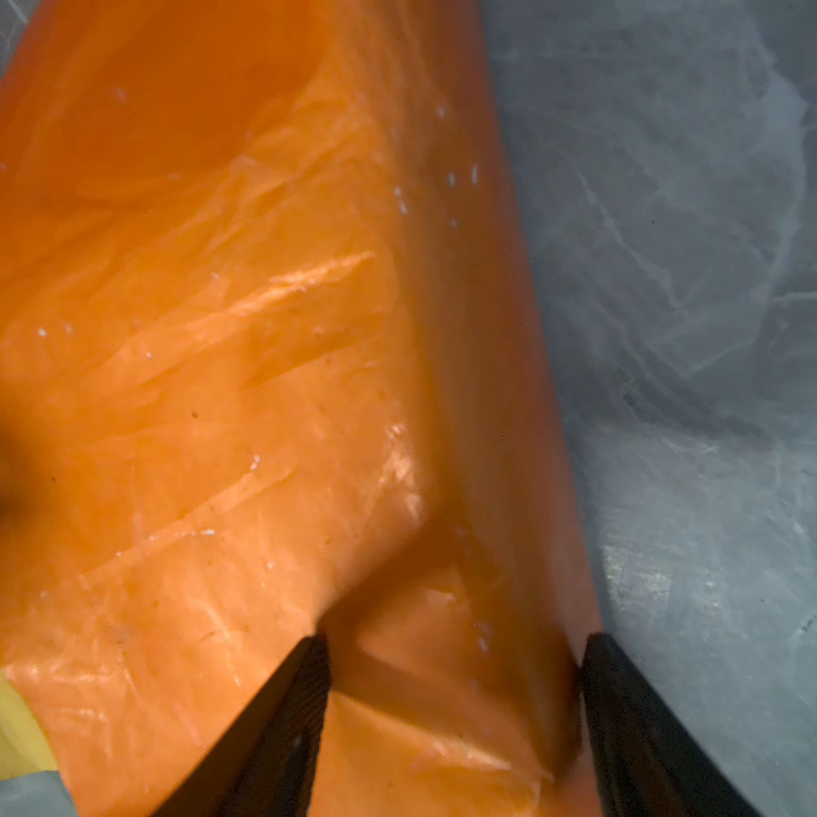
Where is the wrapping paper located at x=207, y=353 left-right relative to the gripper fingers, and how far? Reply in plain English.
The side offset from the fingertips to the wrapping paper located at x=207, y=353 works out to 0.047 m to the left.

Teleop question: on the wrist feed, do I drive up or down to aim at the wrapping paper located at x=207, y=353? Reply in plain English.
Per the wrist feed, pointing the jaws at the wrapping paper located at x=207, y=353 needs a move up.

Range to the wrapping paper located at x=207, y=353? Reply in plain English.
The estimated depth of the wrapping paper located at x=207, y=353 from the camera is 0.086 m.

